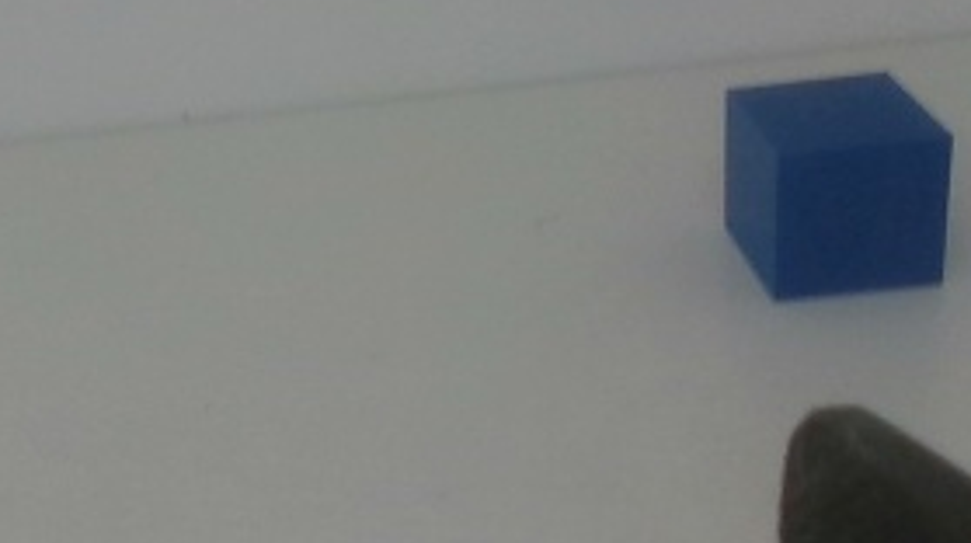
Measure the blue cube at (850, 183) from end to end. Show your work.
Physical size ≈ 6.6 cm
Endpoints: (727, 196), (948, 174)
Apparent size = √((948 − 727)² + (196 − 174)²) = 222 px
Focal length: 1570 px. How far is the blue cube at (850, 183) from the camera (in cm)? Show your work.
Depth = focal length × physical size / apparent size = 1570 × 6.6 / 222 = 46.7 cm
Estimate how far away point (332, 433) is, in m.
0.449
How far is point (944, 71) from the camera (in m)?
0.621
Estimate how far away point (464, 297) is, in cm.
50.9
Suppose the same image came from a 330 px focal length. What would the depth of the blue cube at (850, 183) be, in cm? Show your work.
Depth = focal length × physical size / apparent size = 330 × 6.6 / 222 = 9.8 cm
